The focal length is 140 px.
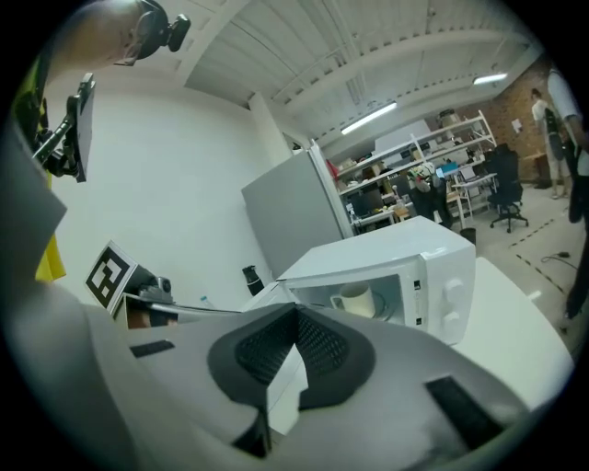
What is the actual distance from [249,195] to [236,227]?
0.23 m

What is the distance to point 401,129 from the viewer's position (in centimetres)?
256.7

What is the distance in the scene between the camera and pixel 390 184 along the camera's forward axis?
2165mm

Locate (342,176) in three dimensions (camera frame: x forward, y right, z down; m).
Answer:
(3.090, 1.128, -1.371)

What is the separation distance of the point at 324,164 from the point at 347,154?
359.1 cm

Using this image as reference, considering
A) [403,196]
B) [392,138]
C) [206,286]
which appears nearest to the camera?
[206,286]

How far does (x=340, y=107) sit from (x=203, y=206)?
3.00m

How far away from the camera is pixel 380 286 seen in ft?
1.46

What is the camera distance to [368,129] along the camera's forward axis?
8.802 feet

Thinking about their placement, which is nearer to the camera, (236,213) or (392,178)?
(236,213)

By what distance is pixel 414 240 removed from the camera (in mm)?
246

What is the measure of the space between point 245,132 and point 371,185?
9.661 feet

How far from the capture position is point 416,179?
4.024 ft

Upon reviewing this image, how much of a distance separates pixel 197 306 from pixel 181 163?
82.5 cm

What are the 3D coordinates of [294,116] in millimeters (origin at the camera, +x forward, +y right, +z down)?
(1880, -29, -1927)

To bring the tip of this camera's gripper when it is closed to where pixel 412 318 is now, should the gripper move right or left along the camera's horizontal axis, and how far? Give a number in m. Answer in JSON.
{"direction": "right", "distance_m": 0.263}

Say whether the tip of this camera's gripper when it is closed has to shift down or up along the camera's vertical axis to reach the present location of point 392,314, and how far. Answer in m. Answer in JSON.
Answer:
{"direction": "down", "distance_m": 0.175}

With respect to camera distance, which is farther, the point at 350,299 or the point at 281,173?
the point at 281,173

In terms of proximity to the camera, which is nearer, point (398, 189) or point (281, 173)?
point (281, 173)

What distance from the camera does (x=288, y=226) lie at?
0.78 metres

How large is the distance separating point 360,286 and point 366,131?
3.88m

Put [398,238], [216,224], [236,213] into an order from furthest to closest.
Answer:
[236,213], [216,224], [398,238]

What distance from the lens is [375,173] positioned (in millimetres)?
2723

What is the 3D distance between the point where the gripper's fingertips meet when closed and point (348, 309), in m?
0.33

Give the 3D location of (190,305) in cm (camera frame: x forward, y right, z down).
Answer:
(51.7, -50.2, 34.6)

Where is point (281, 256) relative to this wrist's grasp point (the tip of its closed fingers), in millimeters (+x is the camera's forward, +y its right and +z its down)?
(732, -83, 89)

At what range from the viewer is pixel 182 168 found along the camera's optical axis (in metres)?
0.65
